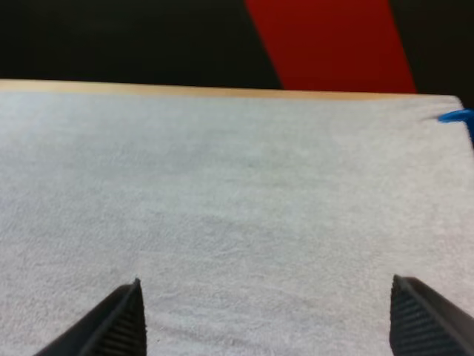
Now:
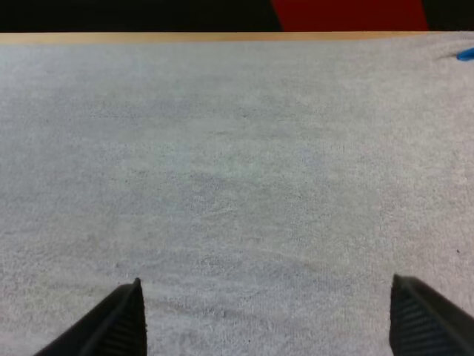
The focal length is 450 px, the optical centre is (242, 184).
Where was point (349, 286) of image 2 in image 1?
[342, 321]
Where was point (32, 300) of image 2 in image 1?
[62, 325]
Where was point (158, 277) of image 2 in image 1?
[174, 308]
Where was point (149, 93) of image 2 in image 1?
[163, 142]
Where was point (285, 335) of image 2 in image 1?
out of view
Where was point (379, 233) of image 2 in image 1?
[368, 274]
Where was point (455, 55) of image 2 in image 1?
[436, 118]
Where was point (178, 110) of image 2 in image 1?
[190, 159]
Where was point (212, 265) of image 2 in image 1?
[222, 298]
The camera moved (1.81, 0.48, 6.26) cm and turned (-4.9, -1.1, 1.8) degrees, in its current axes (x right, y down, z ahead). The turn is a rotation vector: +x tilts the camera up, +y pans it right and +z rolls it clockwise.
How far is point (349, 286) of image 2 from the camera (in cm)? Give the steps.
Match in image 1: (342, 321)
Lens distortion: small
With the camera's turn undone = (342, 321) rotated by (4.9, 1.1, -1.8) degrees = (352, 277)
Shift in y = 277 - 286 = -9 px, too small to triangulate
Depth ≈ 36.4 cm
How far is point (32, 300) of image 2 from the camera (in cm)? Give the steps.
Match in image 1: (62, 325)
Lens distortion: small
With the camera's turn undone = (62, 325) rotated by (4.9, 1.1, -1.8) degrees = (80, 288)
Shift in x = 80 - 32 = 48 px
Pixels from centre = 80 - 242 = -162 px
Depth = (focal length × move right - pixels from centre × move ahead) / shift = (450 × 1.81 - (-162) × 6.26) / 48 = (814.5 - (-1014.12)) / 48 = 1828.62 / 48 = 38.1 cm
